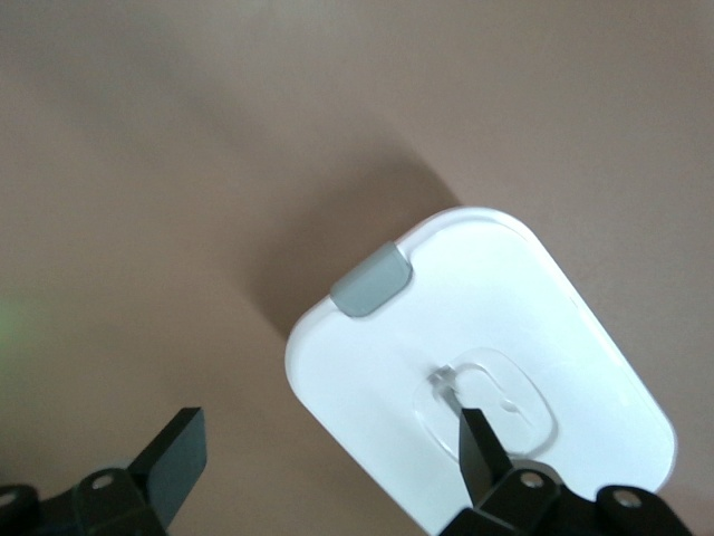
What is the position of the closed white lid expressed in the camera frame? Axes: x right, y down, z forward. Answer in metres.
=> (0.106, 0.051, 0.353)
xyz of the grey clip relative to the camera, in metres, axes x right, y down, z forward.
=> (0.009, 0.006, 0.337)
